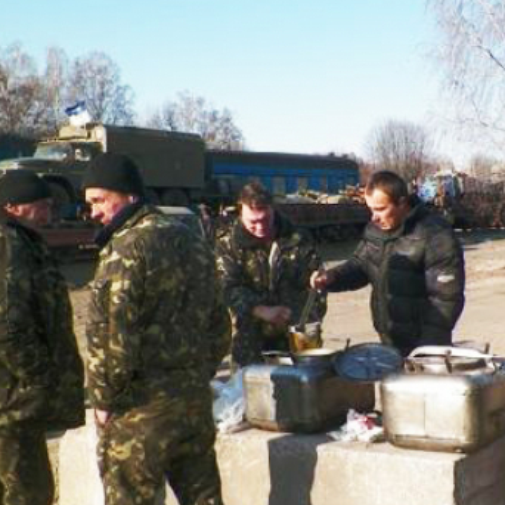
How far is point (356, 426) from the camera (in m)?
3.264
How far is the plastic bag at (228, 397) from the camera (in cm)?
348.4
